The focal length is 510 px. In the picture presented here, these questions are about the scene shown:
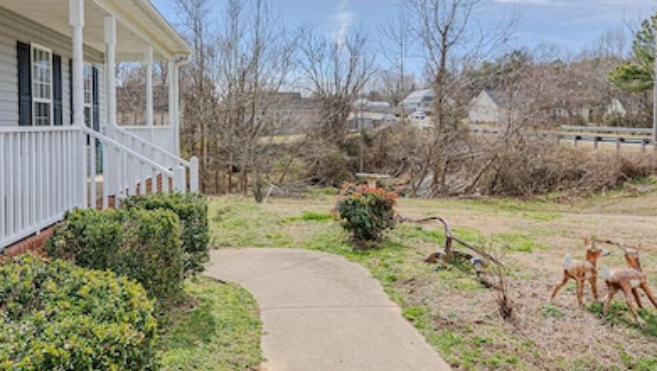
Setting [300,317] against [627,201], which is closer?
[300,317]

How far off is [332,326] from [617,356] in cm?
213

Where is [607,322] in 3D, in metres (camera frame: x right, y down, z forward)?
(2.32, 1.14, 4.77)

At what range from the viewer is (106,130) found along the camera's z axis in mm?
6514

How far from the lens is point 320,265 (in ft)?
21.5

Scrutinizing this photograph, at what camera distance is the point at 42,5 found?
6.58m

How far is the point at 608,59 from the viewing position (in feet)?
119

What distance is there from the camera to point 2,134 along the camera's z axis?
3755 millimetres

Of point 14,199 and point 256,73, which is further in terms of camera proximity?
point 256,73

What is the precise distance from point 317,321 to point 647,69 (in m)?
26.2

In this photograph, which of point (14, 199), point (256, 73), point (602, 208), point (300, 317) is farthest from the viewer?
point (256, 73)

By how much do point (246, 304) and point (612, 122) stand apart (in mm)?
34213

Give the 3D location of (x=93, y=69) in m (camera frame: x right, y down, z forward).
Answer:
(-5.39, -2.64, 10.98)

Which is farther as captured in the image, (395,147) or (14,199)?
(395,147)

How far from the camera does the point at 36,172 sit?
4343 mm

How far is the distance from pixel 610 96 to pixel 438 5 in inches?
865

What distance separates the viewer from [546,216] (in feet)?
39.8

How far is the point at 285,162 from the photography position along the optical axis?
795 inches

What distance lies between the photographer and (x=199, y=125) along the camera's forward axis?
19452 mm

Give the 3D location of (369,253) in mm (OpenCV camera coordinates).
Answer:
(524, 897, 7100)

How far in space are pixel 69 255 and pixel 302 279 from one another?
281cm

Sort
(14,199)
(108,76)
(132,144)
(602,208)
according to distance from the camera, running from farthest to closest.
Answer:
(602,208), (132,144), (108,76), (14,199)

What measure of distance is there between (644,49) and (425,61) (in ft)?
34.8
